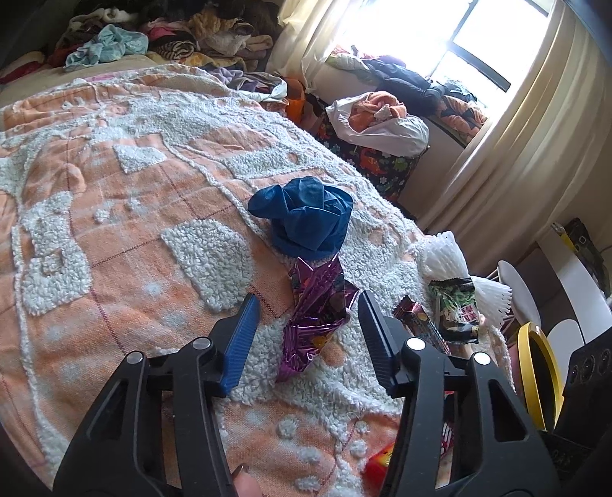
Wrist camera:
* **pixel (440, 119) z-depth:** 105.2 centimetres
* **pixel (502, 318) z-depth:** 19.6 centimetres
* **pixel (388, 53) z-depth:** 126.3 centimetres
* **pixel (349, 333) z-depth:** 13.7 centimetres
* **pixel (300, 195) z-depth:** 15.8 centimetres
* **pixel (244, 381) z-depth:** 9.0 centimetres
